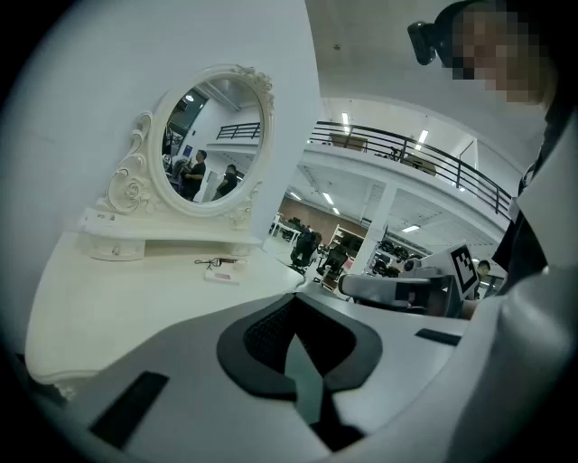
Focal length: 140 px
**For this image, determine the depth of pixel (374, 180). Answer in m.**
Its depth is about 2.473m.

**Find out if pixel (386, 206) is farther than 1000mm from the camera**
Yes.

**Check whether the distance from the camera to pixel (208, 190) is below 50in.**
Yes.

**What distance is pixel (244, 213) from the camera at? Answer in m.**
Close to 0.743m.

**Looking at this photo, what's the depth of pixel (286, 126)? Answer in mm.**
725mm.

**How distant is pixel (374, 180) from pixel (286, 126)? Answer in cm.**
It comes to 250.0cm.

